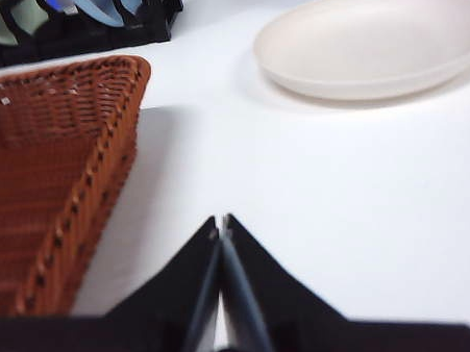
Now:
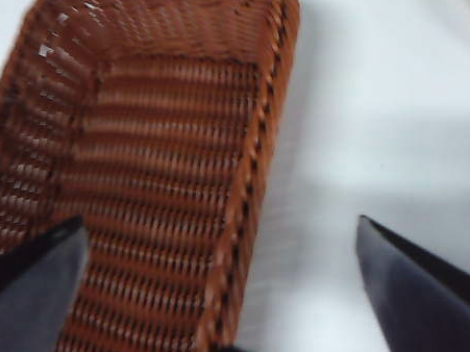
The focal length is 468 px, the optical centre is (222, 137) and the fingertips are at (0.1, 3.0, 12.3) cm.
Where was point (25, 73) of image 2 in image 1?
out of view
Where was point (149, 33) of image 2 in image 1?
[27, 122]
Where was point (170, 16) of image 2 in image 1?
[48, 100]
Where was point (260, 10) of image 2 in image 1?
[120, 80]
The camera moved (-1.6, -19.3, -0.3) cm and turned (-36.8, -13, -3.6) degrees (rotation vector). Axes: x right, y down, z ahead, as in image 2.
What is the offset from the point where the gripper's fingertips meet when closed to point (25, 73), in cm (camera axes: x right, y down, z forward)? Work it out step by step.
In image 1: out of view, so can't triangulate
Depth by eye ≈ 32.9 cm
Right of the camera = (x − centre x) × depth ÷ focal length = (25 − 222) × 32.9 ÷ 468 = -13.8 cm
Down from the camera = (y − centre y) × depth ÷ focal length = (73 − 137) × 32.9 ÷ 468 = -4.5 cm
From the fingertips = (right, down, depth) − fingertips = (-13.8, -4.5, 32.9) − (0.1, 3.0, 12.3) = (-13.9, -7.5, 20.6) cm
Would the fingertips close on that exact spot? no
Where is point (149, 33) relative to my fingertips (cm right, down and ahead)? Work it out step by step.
In image 1: (27, 122)
Lens distortion: small
Without the rotation = (27, 122) rotated by (36.8, 13, 3.6) degrees = (123, -235)
Disparity in y = -235 − 33 = -268 px
Pixels from centre = -235 − 137 = -372 px
Depth = (focal length × move down − pixels from centre × move ahead) ÷ disparity = (468 × (-19.3) − (-372) × (-0.3)) ÷ (-268) = (-9032.4 − 111.6) ÷ (-268) = -9144 ÷ (-268) = 34.1 cm
Right of the camera = (x − centre x) × depth ÷ focal length = (149 − 222) × 34.1 ÷ 468 = -5.3 cm
Down from the camera = (y − centre y) × depth ÷ focal length = (33 − 137) × 34.1 ÷ 468 = -7.6 cm
From the fingertips = (right, down, depth) − fingertips = (-5.3, -7.6, 34.1) − (0.1, 3.0, 12.3) = (-5.4, -10.6, 21.8) cm
Would the fingertips close on that exact spot? no
